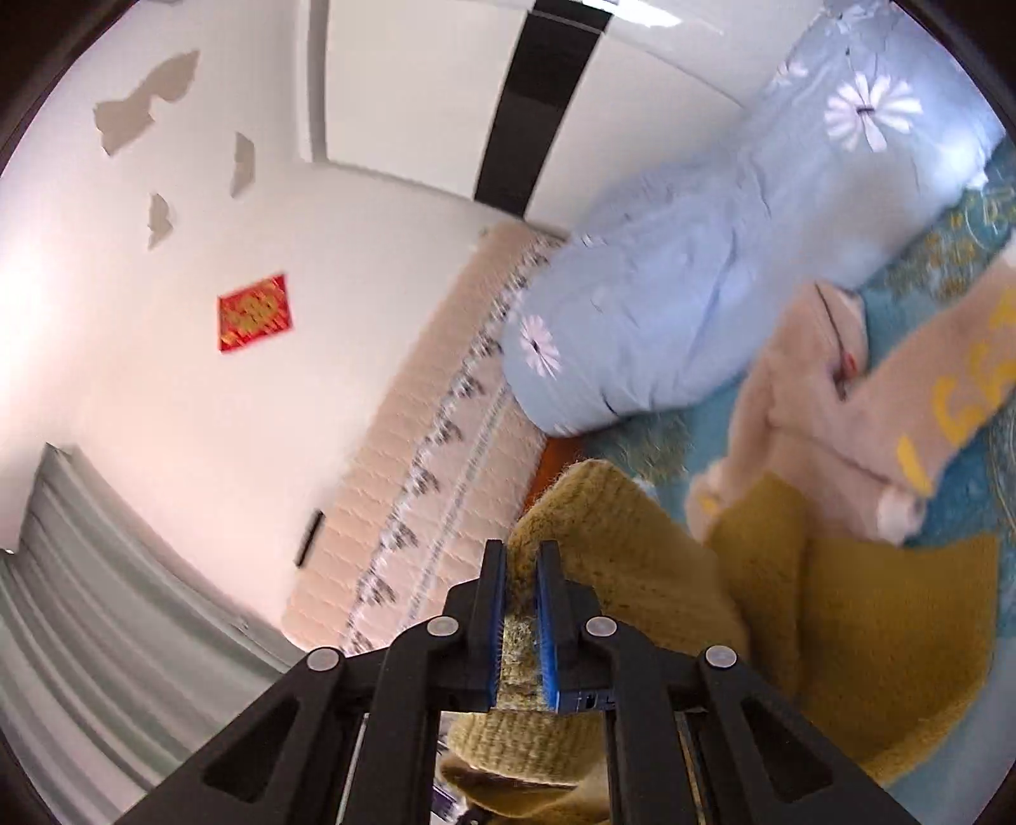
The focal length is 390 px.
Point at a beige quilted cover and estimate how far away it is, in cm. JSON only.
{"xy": [439, 476], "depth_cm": 109.1}
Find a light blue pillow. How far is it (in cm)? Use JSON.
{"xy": [640, 264], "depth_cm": 74.3}
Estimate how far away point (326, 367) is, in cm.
130.9
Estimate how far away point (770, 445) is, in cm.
40.5
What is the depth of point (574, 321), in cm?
87.2
